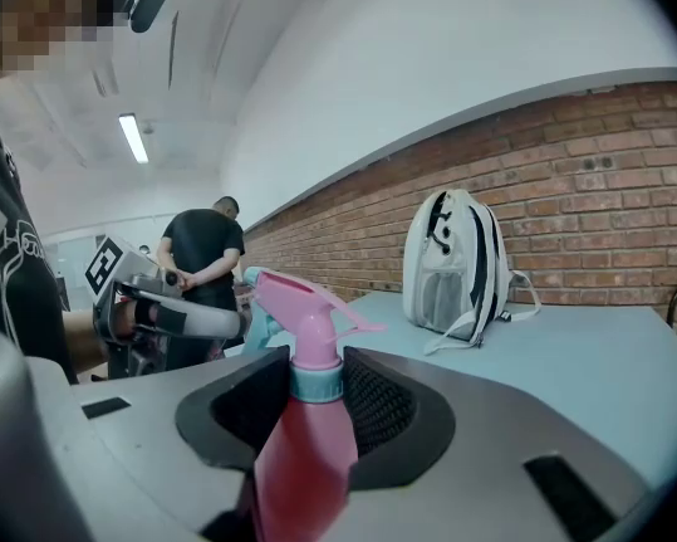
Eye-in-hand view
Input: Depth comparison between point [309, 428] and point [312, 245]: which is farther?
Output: Point [312, 245]
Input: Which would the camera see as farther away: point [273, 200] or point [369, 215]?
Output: Point [273, 200]
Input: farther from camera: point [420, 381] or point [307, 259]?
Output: Point [307, 259]
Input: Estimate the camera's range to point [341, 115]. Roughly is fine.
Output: Approx. 0.81 metres
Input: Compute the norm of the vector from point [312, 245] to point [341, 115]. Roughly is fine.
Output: Approx. 0.93 metres
